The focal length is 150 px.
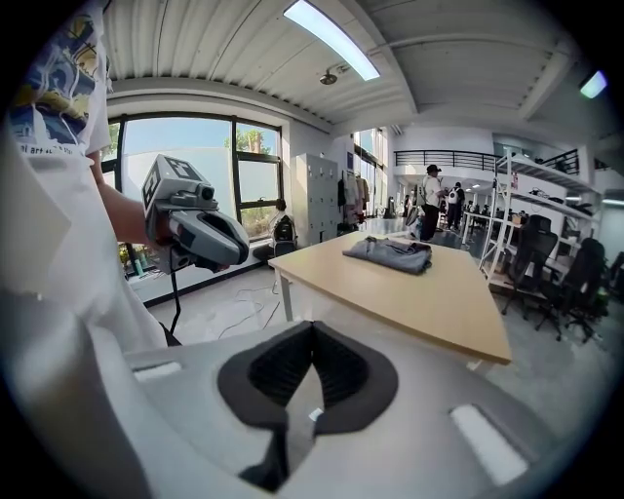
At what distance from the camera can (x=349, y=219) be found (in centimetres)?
393.4

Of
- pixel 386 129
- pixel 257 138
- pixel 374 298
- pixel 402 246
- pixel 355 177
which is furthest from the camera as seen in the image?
pixel 386 129

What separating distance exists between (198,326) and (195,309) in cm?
31.8

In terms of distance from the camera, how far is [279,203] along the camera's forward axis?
2177 mm

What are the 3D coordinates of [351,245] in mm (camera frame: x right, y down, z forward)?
(271, -32, 1025)

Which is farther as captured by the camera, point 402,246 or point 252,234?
point 252,234

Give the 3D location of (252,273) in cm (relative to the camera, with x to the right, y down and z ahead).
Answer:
(-100.5, 39.0, 229.3)

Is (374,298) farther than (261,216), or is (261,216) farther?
(261,216)

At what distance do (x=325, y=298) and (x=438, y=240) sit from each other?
382.8 cm

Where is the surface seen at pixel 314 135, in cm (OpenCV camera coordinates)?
(2.4, -245.1, 270.6)

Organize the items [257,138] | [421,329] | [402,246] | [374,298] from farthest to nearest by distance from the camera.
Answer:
[257,138], [402,246], [374,298], [421,329]

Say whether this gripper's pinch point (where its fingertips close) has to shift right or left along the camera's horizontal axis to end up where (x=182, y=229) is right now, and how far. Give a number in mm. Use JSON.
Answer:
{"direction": "left", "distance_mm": 147}

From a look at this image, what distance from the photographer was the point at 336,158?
3338 mm

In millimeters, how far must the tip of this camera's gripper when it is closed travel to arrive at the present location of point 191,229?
158

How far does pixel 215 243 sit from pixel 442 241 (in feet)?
13.58

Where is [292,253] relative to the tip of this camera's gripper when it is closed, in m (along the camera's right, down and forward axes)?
(-0.123, -0.027, 0.780)

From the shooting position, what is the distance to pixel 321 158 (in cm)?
240.3

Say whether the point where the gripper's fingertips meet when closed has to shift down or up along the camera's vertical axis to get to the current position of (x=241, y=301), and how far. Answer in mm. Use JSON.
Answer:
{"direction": "down", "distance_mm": 573}

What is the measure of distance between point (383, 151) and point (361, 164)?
2.59 m

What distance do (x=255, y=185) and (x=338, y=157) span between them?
7.533 ft

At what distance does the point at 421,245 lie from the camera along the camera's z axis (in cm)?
78.0

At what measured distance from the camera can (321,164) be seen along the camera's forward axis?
2439mm

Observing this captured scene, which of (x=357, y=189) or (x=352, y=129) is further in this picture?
(x=357, y=189)

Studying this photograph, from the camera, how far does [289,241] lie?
7.130 ft

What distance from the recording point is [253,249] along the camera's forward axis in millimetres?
2305

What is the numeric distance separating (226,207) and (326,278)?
2278 millimetres

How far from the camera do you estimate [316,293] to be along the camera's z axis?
549mm
